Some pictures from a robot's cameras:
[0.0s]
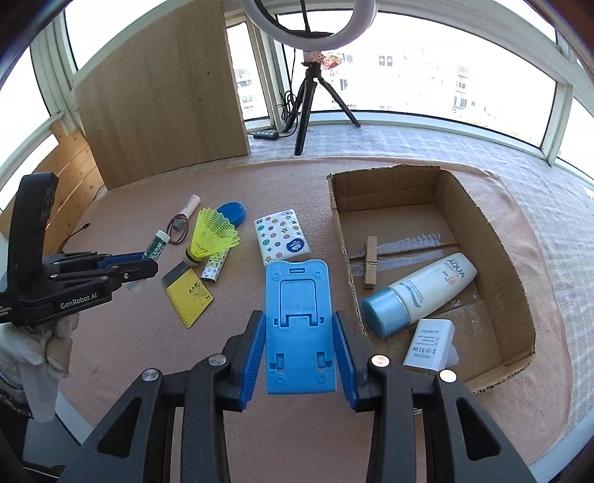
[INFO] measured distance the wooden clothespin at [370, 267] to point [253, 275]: 5.4 inches
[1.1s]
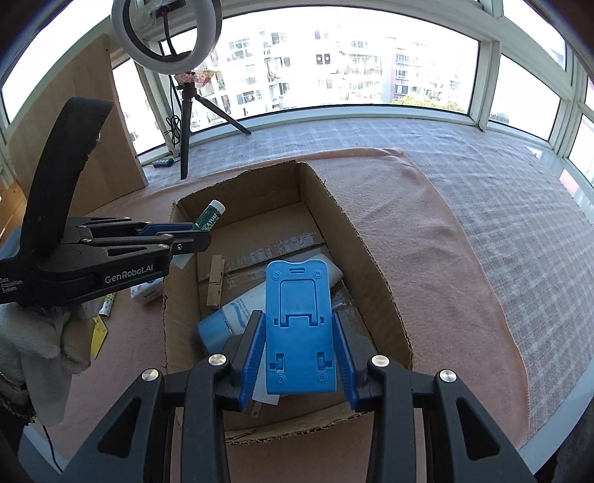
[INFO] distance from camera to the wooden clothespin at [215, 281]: 9.1 inches
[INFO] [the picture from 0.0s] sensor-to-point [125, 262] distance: 6.5 inches
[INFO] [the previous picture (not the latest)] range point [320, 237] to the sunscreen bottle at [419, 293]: 5.7 inches
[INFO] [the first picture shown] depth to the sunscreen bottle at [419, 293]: 7.5 inches
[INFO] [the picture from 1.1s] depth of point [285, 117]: 19.2 inches
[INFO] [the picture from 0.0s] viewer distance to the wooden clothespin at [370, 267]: 9.3 inches
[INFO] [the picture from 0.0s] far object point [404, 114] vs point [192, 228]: Point [404, 114]
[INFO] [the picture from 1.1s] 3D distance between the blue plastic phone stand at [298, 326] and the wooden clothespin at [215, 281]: 5.6 inches
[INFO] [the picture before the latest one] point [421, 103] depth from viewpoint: 17.2 inches
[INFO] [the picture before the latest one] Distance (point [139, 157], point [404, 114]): 28.5 inches
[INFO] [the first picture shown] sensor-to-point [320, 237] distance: 11.5 inches
